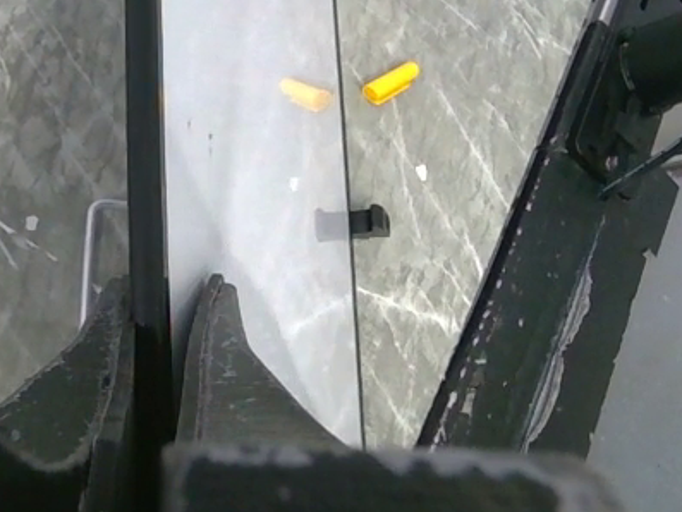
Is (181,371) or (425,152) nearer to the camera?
(181,371)

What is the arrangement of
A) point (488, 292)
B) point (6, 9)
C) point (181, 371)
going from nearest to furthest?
point (181, 371), point (6, 9), point (488, 292)

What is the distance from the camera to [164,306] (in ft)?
0.381

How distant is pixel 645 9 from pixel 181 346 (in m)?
0.597

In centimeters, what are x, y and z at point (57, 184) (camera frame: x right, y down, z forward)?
(-13.8, -3.4, 34.4)

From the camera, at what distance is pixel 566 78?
0.576 m

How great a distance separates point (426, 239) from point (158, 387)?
392 millimetres

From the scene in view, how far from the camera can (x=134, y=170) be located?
0.397 feet

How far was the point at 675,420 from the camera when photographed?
0.586m

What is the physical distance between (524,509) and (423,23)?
486mm

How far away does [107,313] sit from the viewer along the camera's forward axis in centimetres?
11.7

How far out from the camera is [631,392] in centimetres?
56.2

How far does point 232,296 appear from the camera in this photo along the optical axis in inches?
5.22

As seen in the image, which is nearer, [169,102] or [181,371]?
[181,371]

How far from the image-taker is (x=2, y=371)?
0.322 m

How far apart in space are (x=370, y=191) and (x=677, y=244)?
28.2 cm

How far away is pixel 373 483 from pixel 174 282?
0.300 ft

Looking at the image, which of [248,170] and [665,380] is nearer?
[248,170]

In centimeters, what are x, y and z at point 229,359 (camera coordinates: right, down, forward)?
(-1.5, 1.4, 10.0)

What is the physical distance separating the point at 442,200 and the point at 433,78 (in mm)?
80

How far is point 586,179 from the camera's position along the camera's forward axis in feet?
1.833

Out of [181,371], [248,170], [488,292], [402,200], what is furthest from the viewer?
[488,292]

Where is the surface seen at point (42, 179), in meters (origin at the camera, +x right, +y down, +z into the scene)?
(-0.144, -0.037, 0.339)
